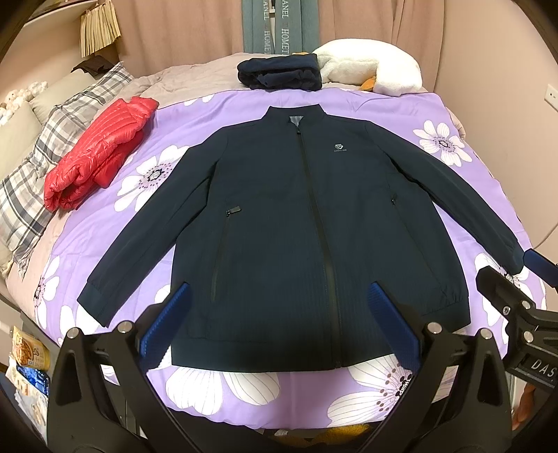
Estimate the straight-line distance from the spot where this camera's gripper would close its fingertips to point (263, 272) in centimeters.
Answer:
18.0

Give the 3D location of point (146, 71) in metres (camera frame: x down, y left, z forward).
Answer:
(-1.106, 0.972, 1.056)

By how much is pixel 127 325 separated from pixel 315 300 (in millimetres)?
250

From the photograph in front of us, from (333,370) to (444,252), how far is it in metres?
0.271

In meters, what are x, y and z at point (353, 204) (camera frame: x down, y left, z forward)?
(-0.030, -0.132, 0.365)

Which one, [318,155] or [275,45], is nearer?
[318,155]

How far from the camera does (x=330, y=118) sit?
23.60 inches

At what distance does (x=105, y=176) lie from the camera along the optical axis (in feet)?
1.629

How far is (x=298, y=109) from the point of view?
0.622 metres

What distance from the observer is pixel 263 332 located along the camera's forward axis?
25.8 centimetres

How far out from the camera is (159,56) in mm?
982

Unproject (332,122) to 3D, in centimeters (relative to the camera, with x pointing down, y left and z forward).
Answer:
(-29.9, -16.3, 58.5)

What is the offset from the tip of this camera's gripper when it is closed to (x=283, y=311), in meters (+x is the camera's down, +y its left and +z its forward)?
(0.087, -0.007, 0.143)

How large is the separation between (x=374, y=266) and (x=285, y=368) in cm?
19.3

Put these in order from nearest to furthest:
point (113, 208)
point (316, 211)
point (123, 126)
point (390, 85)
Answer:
point (316, 211) → point (113, 208) → point (123, 126) → point (390, 85)

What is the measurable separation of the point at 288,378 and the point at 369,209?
0.978ft

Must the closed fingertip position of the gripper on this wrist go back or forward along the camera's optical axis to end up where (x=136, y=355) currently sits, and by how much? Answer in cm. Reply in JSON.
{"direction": "back", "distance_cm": 7.6}

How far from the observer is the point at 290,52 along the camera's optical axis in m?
1.059

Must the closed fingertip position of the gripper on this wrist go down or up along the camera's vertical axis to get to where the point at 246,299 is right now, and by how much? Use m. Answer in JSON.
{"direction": "down", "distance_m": 0.074}

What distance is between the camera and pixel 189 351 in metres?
0.241

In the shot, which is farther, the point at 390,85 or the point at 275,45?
the point at 275,45

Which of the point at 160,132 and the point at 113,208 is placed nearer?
the point at 113,208

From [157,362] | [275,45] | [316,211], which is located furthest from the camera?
[275,45]

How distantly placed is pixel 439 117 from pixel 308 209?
738mm

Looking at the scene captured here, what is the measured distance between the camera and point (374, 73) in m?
0.621

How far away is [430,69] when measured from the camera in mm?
921

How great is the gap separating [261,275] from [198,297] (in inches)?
3.99
